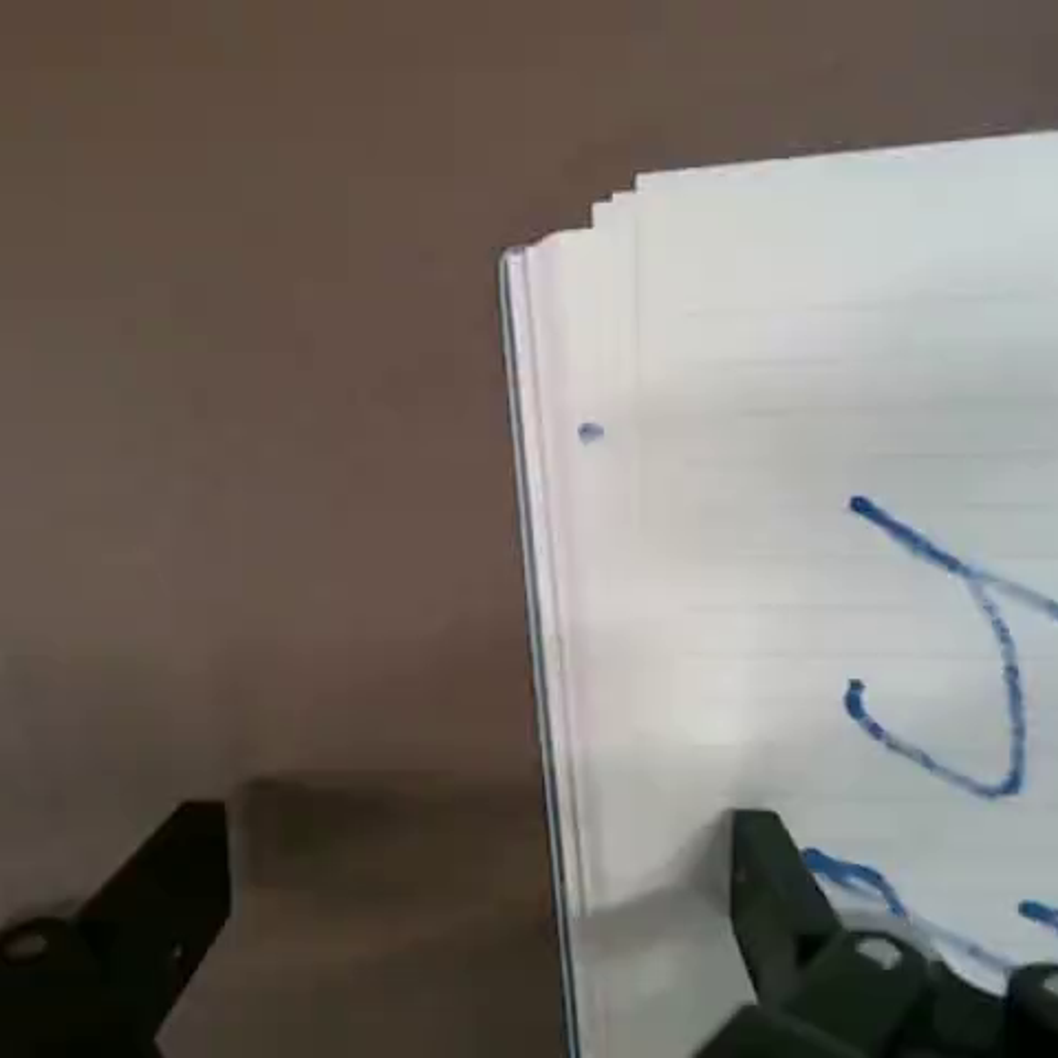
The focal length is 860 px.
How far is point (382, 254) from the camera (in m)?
0.149
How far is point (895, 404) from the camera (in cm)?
13.6
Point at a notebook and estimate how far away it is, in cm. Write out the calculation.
Location: (873, 417)
Endpoints: (865, 153), (871, 911)
Apparent size = √((871 − 865)² + (911 − 153)²) = 758 px
Actual size ≈ 12.3 cm
Distance from the camera = focal length × actual size ÷ apparent size = 860 × 12.3 ÷ 758 = 14.0 cm
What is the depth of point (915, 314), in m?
0.135
